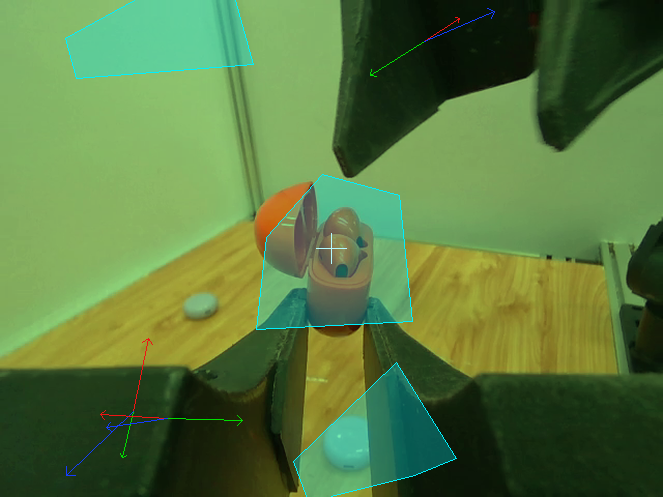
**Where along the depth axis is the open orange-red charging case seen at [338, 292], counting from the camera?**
12.0 cm.

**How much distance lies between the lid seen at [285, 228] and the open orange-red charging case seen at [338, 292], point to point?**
2.5 cm.

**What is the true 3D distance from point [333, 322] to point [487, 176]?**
68.8 cm.

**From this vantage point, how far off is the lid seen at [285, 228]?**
12.1 cm.

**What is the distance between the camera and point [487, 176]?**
73.5 cm.

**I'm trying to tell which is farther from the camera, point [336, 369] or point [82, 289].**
Point [82, 289].

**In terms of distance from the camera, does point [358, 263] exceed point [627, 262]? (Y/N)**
N.

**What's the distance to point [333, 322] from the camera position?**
12.5 cm.

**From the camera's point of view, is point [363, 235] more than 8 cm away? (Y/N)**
Y.

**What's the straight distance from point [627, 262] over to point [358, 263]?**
66.9 cm.

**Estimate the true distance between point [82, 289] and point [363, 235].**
66.2 cm.

